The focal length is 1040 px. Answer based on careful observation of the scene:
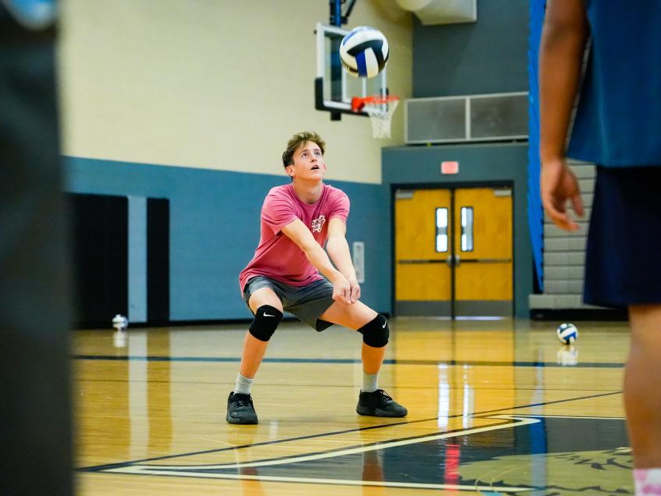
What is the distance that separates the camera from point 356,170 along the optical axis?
17.8 meters

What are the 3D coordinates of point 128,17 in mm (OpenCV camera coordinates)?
(-2707, -3086, 13947)

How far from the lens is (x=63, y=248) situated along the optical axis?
698 millimetres

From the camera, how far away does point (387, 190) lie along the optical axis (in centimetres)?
1859

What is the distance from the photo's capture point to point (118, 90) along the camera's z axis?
13.8m

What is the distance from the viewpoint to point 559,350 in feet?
30.8

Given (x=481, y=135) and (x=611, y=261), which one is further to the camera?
(x=481, y=135)

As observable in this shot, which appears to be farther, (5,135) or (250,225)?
(250,225)

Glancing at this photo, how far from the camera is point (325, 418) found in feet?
15.5

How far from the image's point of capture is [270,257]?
16.0 ft

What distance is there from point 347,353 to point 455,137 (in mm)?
9964

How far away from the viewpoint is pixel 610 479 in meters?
2.97

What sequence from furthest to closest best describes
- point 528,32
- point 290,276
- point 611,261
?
point 528,32
point 290,276
point 611,261

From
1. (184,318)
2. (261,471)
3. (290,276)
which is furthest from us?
(184,318)

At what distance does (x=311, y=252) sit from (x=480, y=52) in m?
14.7

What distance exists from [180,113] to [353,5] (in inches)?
140

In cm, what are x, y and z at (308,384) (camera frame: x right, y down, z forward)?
(-14, 84, 637)

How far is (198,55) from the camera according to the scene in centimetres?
1497

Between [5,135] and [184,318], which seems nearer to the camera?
[5,135]

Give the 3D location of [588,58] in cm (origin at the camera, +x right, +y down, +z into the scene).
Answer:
(47, -35, 191)

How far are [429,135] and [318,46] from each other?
18.5 ft

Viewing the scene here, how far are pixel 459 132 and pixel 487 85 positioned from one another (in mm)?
988

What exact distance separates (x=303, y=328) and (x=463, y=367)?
7527mm
